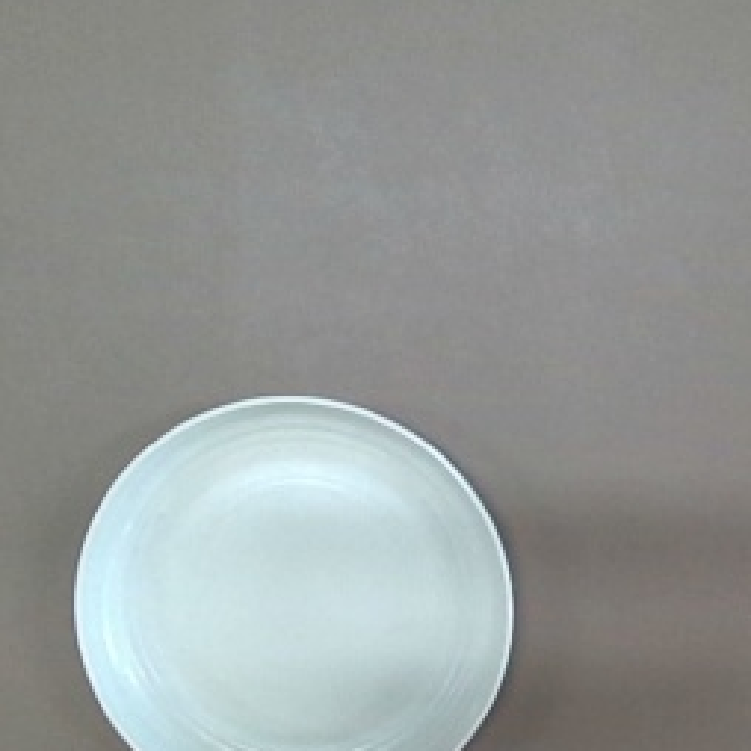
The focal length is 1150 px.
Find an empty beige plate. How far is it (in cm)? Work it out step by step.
Pixel: (297, 607)
Edges: (75, 609), (512, 609)
Size in the image = 512 - 75 = 437 px
True size ~ 19.8 cm
Depth = focal length * true size / size in the image = 1150 * 19.8 / 437 = 52.1 cm
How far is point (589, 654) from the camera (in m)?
0.55
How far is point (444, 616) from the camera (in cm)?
54.1
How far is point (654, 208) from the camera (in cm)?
51.6
